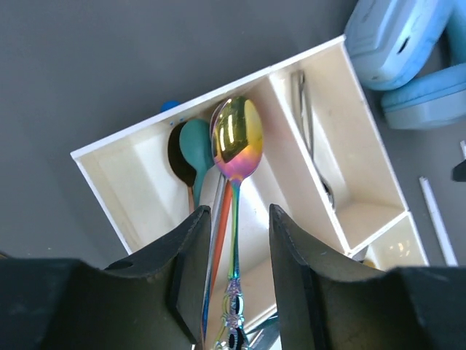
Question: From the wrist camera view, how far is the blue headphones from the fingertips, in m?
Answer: about 0.222 m

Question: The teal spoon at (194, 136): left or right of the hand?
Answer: left

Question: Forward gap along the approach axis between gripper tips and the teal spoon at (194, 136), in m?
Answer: about 0.098 m

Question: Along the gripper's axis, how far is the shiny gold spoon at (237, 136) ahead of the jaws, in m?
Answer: about 0.085 m

